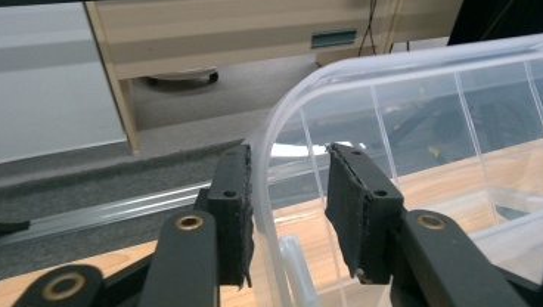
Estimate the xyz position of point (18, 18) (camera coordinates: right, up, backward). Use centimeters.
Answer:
(-73.4, 39.1, -89.0)

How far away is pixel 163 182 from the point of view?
120.1cm

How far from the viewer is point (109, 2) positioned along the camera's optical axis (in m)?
0.977

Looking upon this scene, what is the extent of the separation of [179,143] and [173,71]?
0.328 meters

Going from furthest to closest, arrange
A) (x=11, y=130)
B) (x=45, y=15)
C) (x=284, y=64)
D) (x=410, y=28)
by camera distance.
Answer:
(x=284, y=64) → (x=410, y=28) → (x=11, y=130) → (x=45, y=15)

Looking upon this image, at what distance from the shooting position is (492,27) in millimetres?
1192

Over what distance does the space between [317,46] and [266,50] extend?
0.234 meters

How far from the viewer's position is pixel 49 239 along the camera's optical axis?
97.3cm

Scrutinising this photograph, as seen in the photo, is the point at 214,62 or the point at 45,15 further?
the point at 214,62

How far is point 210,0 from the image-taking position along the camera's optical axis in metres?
1.092

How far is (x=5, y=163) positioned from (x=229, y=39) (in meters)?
1.010

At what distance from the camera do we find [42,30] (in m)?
0.927

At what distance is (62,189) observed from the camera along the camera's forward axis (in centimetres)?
114.0

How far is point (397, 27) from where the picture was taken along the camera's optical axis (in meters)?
1.430

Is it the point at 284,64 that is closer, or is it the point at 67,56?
the point at 67,56

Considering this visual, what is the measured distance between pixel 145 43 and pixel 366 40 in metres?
0.929

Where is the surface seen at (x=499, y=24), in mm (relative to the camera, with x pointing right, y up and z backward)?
(817, 464, -1174)

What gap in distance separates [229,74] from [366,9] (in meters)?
0.835

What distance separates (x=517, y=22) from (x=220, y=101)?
1.237 metres

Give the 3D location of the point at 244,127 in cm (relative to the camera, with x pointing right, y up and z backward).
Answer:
(-12.9, 12.1, -149.2)

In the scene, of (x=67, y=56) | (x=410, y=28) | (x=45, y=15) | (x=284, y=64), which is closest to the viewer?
(x=45, y=15)

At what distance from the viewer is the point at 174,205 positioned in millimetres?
1116

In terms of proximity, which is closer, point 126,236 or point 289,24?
point 126,236
